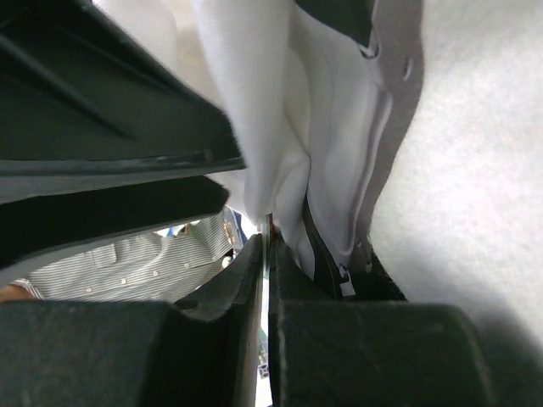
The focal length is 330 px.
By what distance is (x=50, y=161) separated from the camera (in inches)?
3.06

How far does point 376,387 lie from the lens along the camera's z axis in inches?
1.14

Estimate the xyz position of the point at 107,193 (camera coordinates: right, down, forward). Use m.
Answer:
(-0.067, -0.003, 0.131)

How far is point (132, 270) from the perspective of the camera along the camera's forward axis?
49.48 inches

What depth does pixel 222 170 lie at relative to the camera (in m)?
0.104

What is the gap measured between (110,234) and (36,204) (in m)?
0.028

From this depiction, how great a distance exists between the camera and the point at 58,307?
0.034 m

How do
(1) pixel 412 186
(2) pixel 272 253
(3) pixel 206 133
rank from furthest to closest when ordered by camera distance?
1. (2) pixel 272 253
2. (3) pixel 206 133
3. (1) pixel 412 186

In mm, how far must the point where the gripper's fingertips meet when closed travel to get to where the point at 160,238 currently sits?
1165

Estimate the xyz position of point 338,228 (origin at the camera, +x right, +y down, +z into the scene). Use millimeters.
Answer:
(16, 7, 91)

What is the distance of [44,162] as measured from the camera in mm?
77

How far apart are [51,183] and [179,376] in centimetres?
6.4

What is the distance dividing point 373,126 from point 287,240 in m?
0.080

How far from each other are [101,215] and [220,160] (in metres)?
0.060

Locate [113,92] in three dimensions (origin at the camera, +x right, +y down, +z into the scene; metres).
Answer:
(-0.046, -0.030, 0.092)

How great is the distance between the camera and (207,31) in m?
0.071

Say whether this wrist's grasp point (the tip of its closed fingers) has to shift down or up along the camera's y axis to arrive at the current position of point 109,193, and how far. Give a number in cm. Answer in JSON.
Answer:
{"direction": "up", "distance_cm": 2.1}

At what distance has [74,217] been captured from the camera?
12.4cm

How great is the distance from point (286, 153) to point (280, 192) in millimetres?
19

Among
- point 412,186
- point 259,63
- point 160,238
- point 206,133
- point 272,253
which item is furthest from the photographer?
point 160,238

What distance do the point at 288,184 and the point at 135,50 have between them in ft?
0.199

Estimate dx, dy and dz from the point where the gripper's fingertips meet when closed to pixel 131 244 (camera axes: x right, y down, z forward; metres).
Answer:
(-0.527, 0.139, 1.057)

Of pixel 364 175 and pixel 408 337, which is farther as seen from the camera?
pixel 364 175

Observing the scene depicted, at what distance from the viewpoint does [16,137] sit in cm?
7.8

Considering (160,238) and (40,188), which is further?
(160,238)

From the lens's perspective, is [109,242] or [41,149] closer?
[41,149]

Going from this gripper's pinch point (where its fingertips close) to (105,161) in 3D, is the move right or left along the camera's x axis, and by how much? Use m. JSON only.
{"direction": "left", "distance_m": 0.038}
